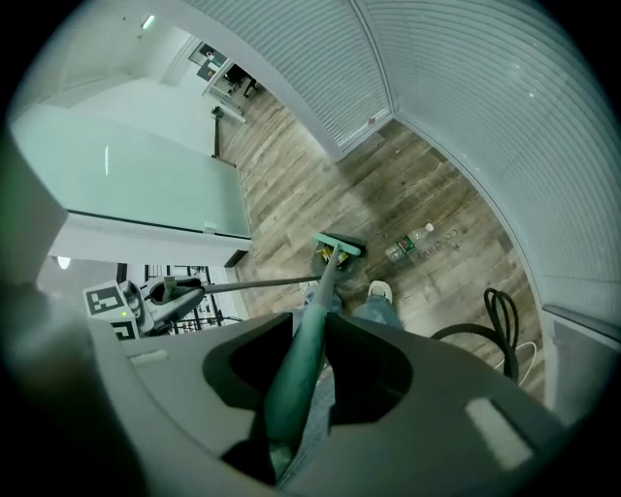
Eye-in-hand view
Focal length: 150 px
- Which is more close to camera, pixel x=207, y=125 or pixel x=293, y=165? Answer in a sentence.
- In this photo, of pixel x=207, y=125 and pixel x=293, y=165, the one closer to the camera is pixel x=293, y=165.
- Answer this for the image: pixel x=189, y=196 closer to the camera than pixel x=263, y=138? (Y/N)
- Y
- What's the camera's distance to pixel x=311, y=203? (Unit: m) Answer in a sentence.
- Seen from the camera, pixel x=311, y=203 lies at a depth of 0.89 metres.
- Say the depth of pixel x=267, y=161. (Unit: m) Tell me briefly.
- From the lens, pixel x=267, y=161 is about 1.21 metres away.
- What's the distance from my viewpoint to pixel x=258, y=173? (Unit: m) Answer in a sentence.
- From the viewpoint of this photo, pixel x=258, y=173 is 1.26 metres away.
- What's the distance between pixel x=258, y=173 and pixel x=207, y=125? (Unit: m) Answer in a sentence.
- The actual distance between pixel x=258, y=173 and pixel x=207, y=125 is close to 2.96 metres.
